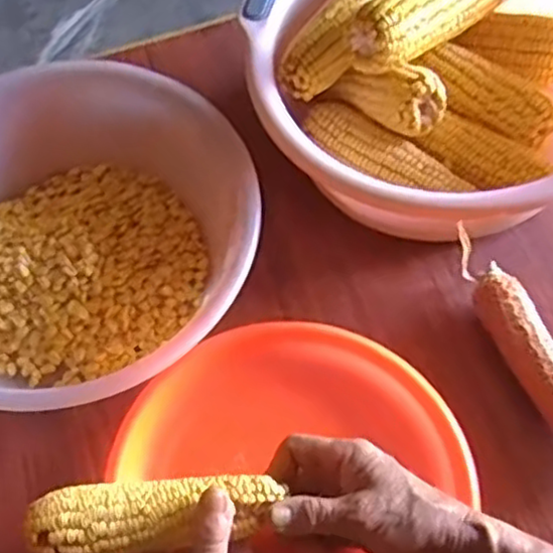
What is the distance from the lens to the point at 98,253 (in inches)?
21.37

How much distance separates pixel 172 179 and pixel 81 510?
0.299m

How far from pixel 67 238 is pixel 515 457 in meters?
0.366

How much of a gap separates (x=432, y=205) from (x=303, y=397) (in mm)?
155

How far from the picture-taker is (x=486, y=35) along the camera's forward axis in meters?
0.605

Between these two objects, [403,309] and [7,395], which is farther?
[403,309]

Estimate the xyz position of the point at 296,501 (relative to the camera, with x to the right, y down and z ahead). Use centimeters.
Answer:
(1.2, 13.0, 39.7)

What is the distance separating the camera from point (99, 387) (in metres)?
0.433

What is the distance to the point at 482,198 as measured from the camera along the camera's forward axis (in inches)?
19.09

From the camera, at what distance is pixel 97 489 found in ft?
1.329

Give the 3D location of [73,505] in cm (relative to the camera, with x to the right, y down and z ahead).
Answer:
(-12.0, 13.5, 39.5)

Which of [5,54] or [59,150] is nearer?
[59,150]

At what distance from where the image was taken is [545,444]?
48.7cm

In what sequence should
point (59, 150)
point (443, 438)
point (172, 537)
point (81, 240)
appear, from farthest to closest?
point (59, 150) > point (81, 240) > point (443, 438) > point (172, 537)

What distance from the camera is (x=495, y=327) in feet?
1.686

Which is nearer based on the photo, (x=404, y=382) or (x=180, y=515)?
(x=180, y=515)

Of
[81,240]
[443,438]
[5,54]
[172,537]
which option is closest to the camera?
[172,537]

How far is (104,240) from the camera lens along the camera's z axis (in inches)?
21.69

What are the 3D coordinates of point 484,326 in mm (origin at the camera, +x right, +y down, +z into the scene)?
(150, 39, 531)

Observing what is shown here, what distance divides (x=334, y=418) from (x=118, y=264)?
7.93 inches

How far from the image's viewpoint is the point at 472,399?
19.98 inches

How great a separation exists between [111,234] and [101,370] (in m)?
0.110

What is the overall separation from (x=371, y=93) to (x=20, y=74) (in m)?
0.268
